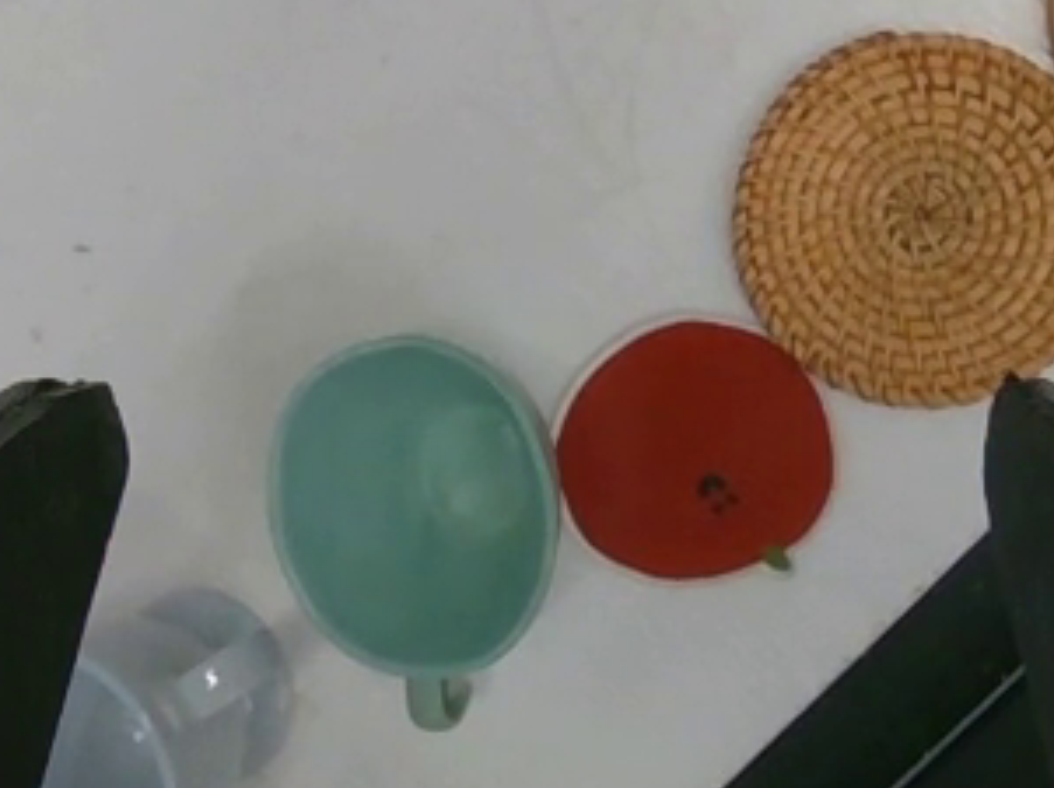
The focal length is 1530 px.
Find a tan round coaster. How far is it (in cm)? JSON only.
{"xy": [922, 208], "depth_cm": 43.5}
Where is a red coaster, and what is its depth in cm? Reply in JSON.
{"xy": [695, 446], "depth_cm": 46.1}
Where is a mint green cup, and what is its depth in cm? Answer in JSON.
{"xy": [418, 464], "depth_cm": 47.7}
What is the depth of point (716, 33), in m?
0.456
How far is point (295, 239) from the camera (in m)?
0.498
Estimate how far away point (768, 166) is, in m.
0.448
